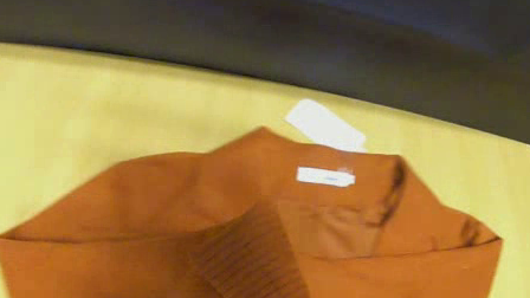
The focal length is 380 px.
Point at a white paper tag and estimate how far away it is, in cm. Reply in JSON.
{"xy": [315, 121], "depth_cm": 35.5}
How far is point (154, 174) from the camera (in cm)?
27.6
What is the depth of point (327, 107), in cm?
36.8
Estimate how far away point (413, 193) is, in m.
0.338
